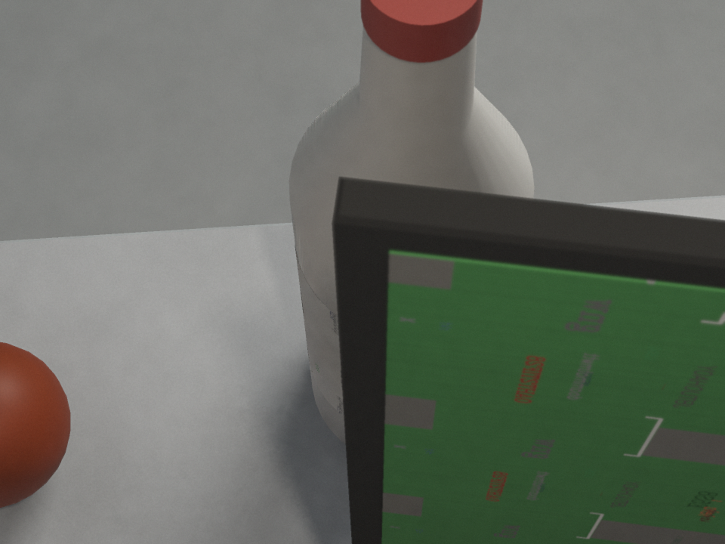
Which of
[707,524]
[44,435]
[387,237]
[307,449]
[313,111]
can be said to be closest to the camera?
[387,237]

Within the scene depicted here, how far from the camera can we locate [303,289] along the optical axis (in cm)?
50.1

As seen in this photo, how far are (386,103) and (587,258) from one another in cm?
16.5

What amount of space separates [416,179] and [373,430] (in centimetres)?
10.4

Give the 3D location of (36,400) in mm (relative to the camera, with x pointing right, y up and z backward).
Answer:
(-125, -50, -566)

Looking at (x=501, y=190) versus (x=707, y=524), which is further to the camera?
(x=501, y=190)

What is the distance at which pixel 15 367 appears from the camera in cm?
56.8

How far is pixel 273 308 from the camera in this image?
0.640m

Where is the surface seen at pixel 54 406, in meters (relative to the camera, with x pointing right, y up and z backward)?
(-0.120, -0.053, -0.574)

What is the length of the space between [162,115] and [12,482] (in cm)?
118.3

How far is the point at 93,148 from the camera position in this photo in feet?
5.566

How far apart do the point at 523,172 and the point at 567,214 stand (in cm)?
22.3

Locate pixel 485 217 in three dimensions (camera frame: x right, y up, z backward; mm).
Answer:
(19, 8, -225)

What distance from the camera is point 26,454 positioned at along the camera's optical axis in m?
0.562

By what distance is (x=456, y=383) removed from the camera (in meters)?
0.287

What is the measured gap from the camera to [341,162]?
42.0 cm

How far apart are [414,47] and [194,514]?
0.306 metres

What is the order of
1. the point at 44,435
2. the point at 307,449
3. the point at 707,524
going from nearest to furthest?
the point at 707,524
the point at 44,435
the point at 307,449

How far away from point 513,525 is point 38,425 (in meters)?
0.241

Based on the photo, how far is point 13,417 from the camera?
1.830ft

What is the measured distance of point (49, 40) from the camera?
1.753 m

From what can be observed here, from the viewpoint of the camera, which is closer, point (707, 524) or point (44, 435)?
point (707, 524)
